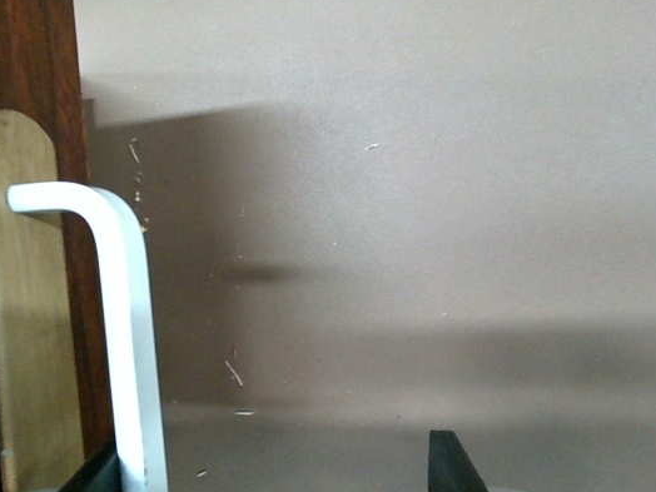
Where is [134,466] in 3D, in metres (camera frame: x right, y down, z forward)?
(-0.051, 0.059, 0.126)

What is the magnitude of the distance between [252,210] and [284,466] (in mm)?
147

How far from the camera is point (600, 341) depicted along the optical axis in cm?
24.2

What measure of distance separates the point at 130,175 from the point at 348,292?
0.478ft

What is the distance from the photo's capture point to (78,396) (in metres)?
0.152

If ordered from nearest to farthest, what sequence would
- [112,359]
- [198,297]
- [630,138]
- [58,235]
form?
1. [112,359]
2. [58,235]
3. [630,138]
4. [198,297]

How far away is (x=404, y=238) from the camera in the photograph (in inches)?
10.13

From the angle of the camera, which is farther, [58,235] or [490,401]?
[490,401]

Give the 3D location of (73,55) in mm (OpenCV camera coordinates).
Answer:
(-90, -67, 170)

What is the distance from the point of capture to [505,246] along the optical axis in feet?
0.815

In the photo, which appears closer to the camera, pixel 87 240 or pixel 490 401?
pixel 87 240

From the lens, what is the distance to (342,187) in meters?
0.262

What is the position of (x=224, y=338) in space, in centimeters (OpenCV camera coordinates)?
(-6.0, 5.4, 27.8)

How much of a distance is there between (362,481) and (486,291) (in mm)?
126

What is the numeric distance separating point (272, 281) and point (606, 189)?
0.177 metres

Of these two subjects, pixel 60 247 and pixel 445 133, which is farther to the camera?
pixel 445 133

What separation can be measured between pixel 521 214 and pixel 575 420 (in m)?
0.108

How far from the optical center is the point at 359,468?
26.7 cm

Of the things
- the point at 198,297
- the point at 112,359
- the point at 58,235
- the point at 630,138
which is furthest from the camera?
the point at 198,297

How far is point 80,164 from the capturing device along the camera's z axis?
0.167 m

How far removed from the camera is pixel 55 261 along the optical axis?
0.147 metres

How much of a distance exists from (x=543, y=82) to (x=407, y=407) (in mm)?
181

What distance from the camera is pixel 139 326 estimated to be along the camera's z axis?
5.01 inches
